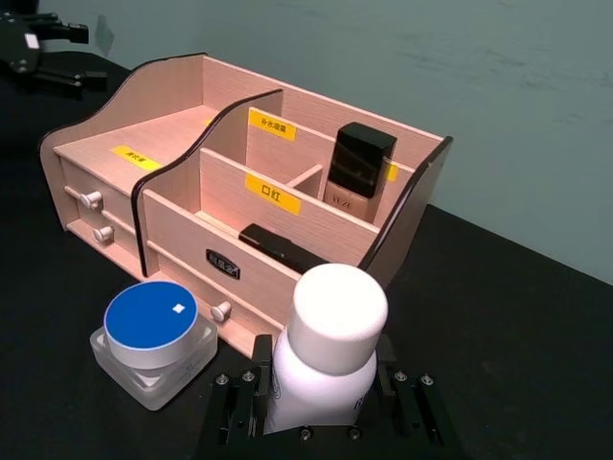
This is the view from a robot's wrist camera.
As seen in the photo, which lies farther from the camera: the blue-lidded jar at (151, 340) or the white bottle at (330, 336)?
blue-lidded jar
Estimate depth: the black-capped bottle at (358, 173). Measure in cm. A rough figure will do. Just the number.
27
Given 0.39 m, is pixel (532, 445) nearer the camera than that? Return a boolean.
true
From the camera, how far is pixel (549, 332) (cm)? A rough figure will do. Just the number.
34
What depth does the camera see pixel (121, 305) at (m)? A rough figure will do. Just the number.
0.23
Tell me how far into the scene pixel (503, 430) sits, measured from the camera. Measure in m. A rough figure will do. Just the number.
0.26
